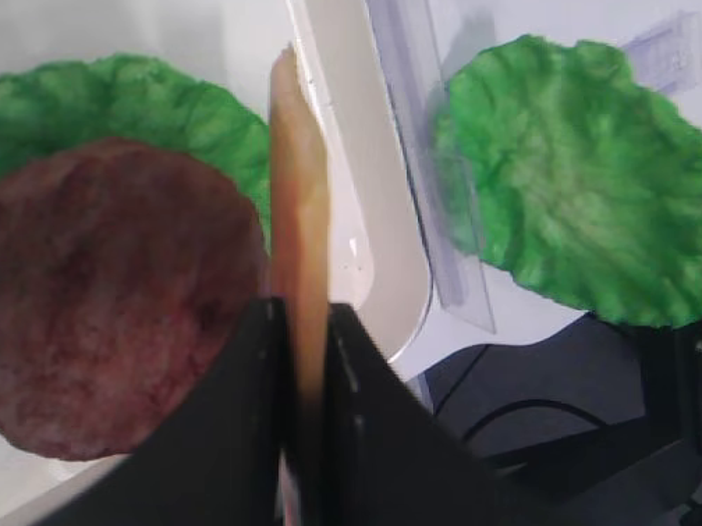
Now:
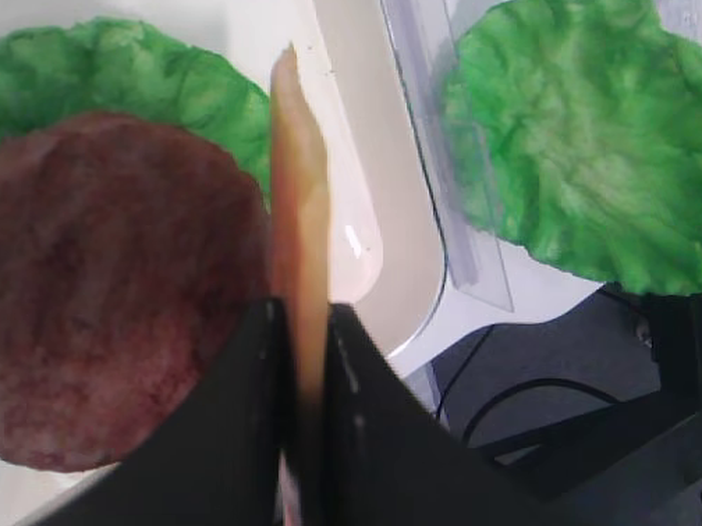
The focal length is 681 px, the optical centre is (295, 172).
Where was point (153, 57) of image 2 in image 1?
[165, 90]
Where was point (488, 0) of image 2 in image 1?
[480, 42]
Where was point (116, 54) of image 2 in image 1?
[131, 87]
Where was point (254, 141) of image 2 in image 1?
[254, 166]
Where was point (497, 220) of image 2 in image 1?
[482, 247]
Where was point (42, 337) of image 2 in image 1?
[54, 338]
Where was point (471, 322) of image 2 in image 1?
[459, 340]
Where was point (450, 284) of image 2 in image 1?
[438, 304]
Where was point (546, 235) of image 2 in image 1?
[530, 263]
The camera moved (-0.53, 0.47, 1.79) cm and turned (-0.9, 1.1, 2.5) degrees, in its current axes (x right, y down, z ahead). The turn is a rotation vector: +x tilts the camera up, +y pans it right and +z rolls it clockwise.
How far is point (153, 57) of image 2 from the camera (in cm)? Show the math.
Same point in image 1: (165, 90)
Lens distortion: small
Corrected for the turn = (165, 90) rotated by (0.9, -1.1, -2.5) degrees = (147, 85)
Shift in y = 85 - 57 = 28 px
Pixels from centre = 85 - 172 = -87 px
Depth = (focal length * move down - pixels from centre * move ahead) / shift = (681 * 0.47 - (-87) * 1.79) / 28 = (320.07 - (-155.73)) / 28 = 475.8 / 28 = 17.0 cm
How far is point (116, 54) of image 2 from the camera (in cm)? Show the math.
Same point in image 1: (131, 87)
Lens distortion: small
Corrected for the turn = (131, 87) rotated by (0.9, -1.1, -2.5) degrees = (113, 83)
Shift in y = 83 - 54 = 29 px
Pixels from centre = 83 - 172 = -89 px
Depth = (focal length * move down - pixels from centre * move ahead) / shift = (681 * 0.47 - (-89) * 1.79) / 29 = (320.07 - (-159.31)) / 29 = 479.38 / 29 = 16.5 cm
